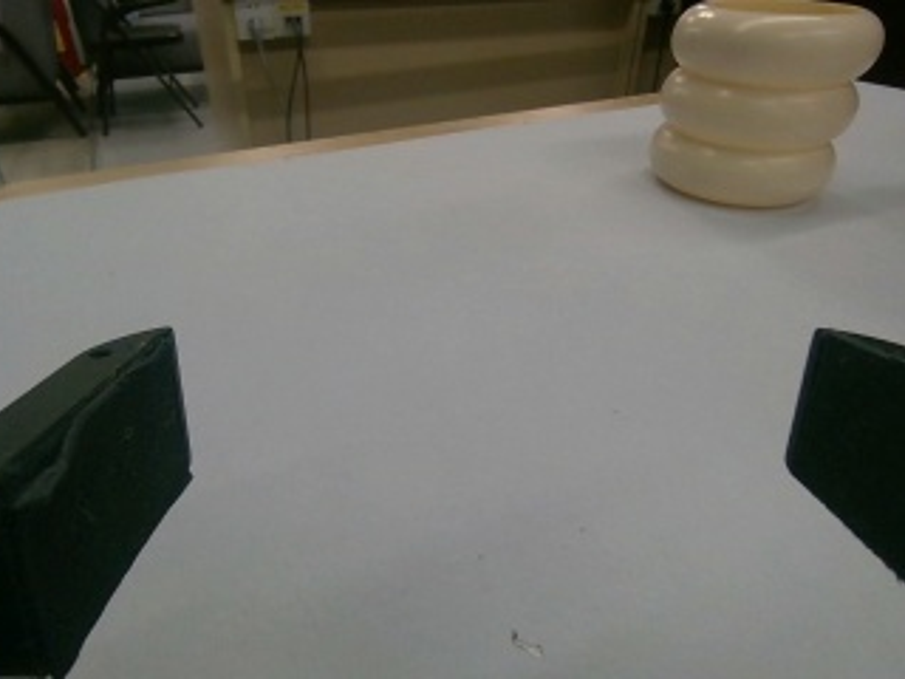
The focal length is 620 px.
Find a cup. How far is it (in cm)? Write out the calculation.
Location: (767, 100)
Opposite edges: (667, 85), (851, 116)
Size in the image = √((851 − 667)² + (116 − 85)²) = 187 px
Physical size ≈ 9.7 cm
Distance from the camera = focal length × physical size ÷ size in the image = 620 × 9.7 ÷ 187 = 32.2 cm
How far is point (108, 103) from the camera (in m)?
3.277
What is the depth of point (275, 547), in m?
0.163
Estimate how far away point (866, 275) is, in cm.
28.7
